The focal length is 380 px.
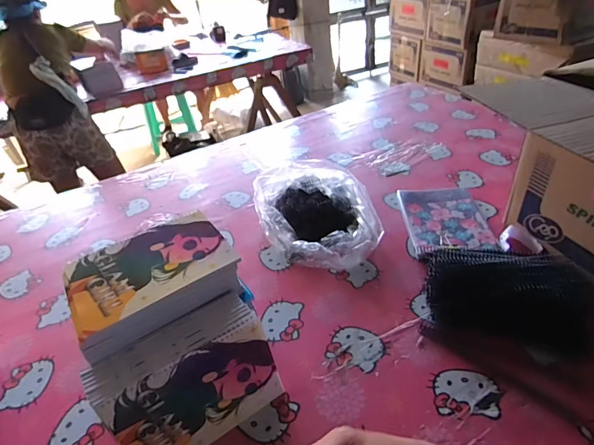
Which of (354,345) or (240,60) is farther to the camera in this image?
(240,60)

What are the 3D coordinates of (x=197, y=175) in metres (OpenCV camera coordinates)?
(-0.283, -0.133, 1.092)

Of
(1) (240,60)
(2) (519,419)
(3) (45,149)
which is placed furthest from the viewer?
(1) (240,60)

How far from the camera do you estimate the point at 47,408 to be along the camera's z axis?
562mm

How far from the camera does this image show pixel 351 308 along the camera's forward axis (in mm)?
648

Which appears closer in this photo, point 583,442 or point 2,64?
point 583,442

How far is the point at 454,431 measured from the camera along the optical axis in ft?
1.578

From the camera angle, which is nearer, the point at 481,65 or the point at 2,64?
the point at 2,64

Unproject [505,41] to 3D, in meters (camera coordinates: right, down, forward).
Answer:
(1.079, -0.936, 1.982)

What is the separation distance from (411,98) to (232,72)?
1.010m

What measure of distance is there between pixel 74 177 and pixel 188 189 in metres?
1.075

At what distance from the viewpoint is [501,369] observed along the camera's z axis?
541 mm

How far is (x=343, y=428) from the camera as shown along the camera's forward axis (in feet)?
1.002

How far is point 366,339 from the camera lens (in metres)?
0.599

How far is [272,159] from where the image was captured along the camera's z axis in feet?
3.600

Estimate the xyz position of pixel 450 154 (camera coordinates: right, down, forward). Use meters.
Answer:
(0.414, -0.184, 1.036)

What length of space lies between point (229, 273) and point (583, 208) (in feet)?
1.814

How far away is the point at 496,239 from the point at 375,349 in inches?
13.34

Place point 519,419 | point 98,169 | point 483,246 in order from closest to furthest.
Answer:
point 519,419
point 483,246
point 98,169

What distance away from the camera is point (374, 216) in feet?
2.524

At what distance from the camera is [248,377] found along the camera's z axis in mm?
502

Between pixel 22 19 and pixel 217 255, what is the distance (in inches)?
70.08

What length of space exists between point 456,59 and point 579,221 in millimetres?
2162
